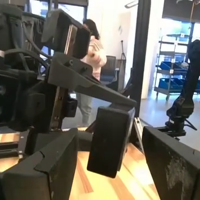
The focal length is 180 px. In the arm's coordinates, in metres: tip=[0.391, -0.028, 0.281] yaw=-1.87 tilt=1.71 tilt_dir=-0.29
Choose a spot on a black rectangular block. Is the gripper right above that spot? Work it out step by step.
Black rectangular block: pixel (109, 140)
Where the gripper would land: (112, 141)
Gap right in the image ~ -0.002 m
Gap up in the image ~ 0.003 m
Image right, in the arm's axes = (cos(yaw), sin(yaw)) = (cos(-1.87), sin(-1.87)) = (-0.295, -0.956)
Image up, in the arm's axes = (-sin(yaw), cos(yaw)) = (0.956, -0.295)
Move = gap right * image right + gap up * image up = -0.002 * (-0.295, -0.956) + 0.003 * (0.956, -0.295) = (0.003, 0.001) m
Goal = tip + move = (0.391, -0.028) + (0.003, 0.001) = (0.394, -0.027) m
Distance to move = sqrt(0.003**2 + 0.001**2) = 0.003 m
Lined up (within 0.02 m)? 0.003 < 0.02, so yes
